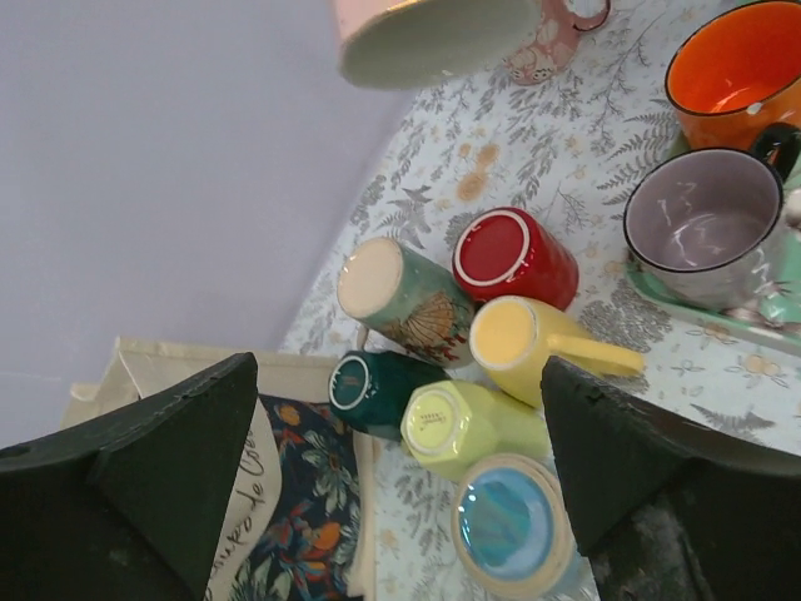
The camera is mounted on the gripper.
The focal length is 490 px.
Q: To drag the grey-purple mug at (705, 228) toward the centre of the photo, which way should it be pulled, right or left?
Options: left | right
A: left
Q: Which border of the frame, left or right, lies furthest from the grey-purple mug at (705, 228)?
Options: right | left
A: left
